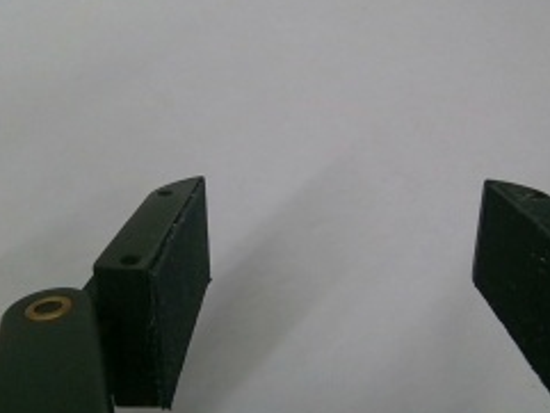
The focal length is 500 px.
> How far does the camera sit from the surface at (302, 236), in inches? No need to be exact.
roughly 6 in
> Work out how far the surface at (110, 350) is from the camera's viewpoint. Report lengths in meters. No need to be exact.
roughly 0.07 m
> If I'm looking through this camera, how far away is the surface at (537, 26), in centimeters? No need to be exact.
roughly 21 cm
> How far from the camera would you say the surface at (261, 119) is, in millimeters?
roughly 161 mm
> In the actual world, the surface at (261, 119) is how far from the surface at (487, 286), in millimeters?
roughly 90 mm
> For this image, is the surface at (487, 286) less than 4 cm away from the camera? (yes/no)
no
